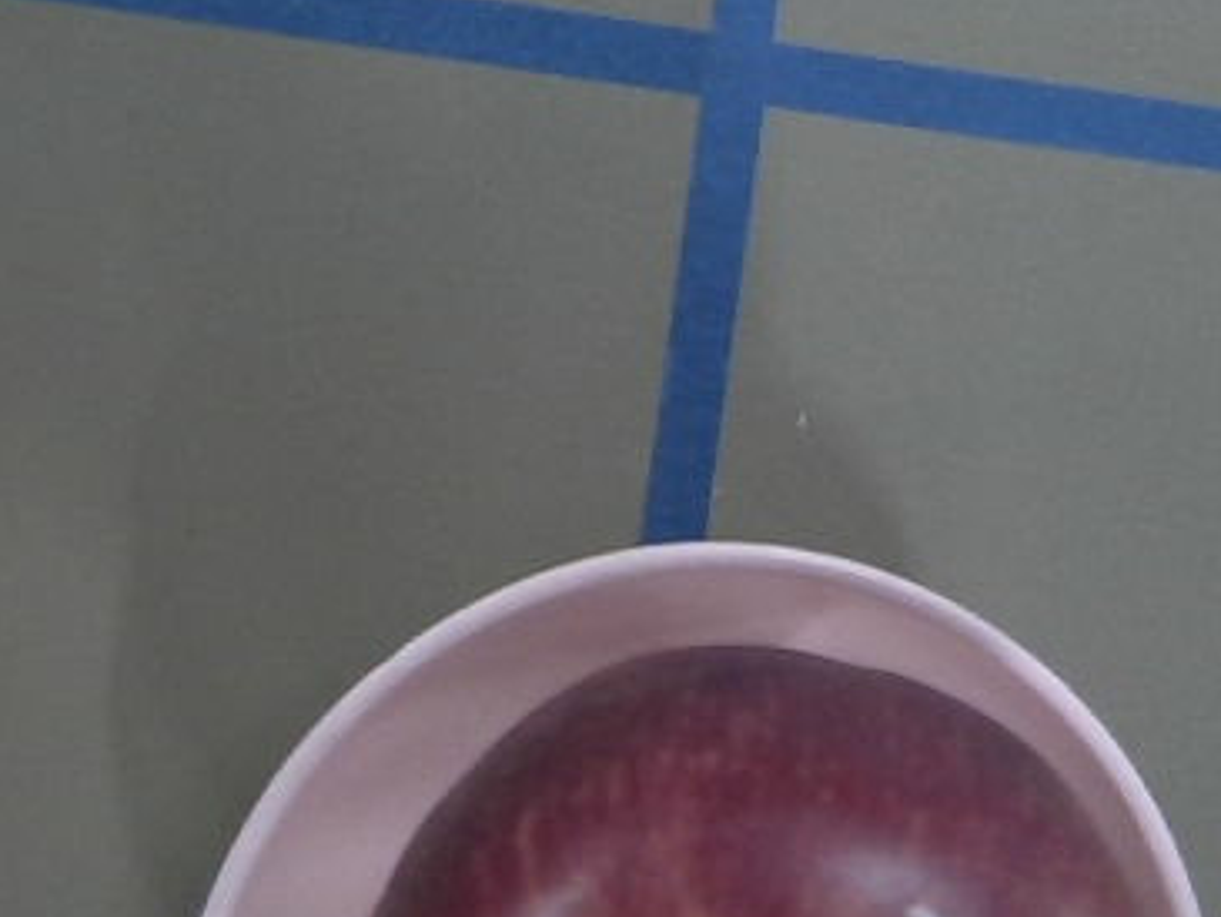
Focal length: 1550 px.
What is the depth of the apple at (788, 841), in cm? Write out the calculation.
True span ~ 8.3 cm
Edge pixels: (413, 841), (1102, 841)
Span in the image = 1102 - 413 = 689 px
Distance = focal length * true span / span in the image = 1550 * 8.3 / 689 = 18.7 cm
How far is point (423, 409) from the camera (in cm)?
23.4
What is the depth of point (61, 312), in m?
0.231
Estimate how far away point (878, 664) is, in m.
0.205
